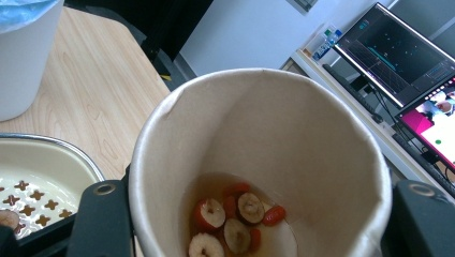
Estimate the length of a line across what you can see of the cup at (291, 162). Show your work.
True span ≈ 7.4 cm
Edges: (131, 162), (384, 162)
Span in the image = 384 − 131 = 253 px
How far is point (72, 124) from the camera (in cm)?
32.3
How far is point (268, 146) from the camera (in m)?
0.120
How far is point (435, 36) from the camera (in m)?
1.509
